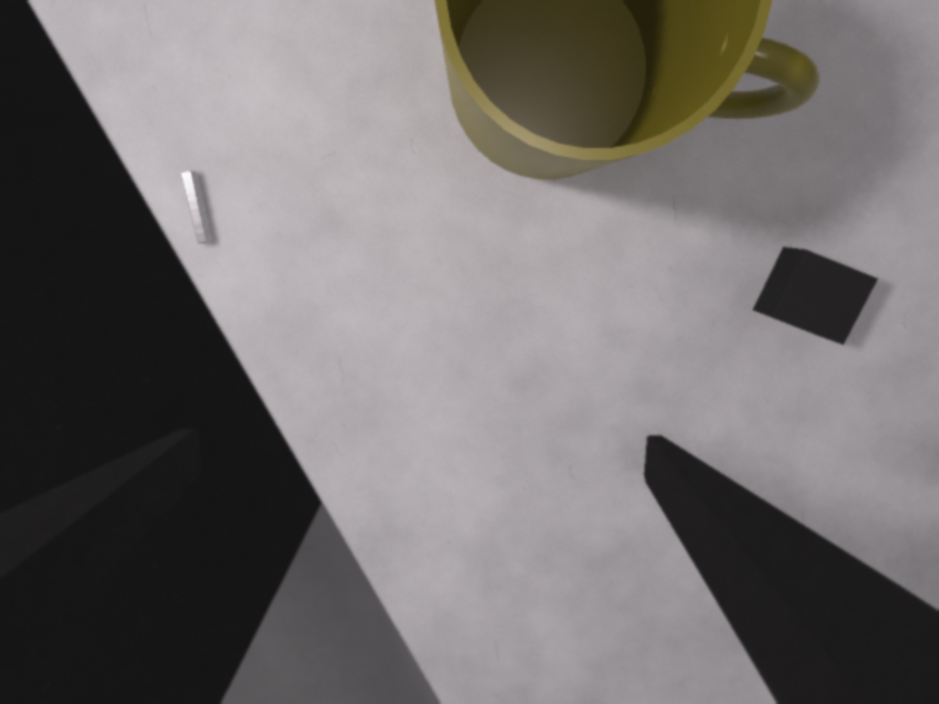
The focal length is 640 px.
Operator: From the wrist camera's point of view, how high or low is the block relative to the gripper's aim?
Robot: Shift 15 millimeters up to line up.
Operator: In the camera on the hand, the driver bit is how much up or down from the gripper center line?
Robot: Around 51 millimeters up, I think.
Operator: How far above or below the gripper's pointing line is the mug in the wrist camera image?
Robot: Just 106 millimeters up.
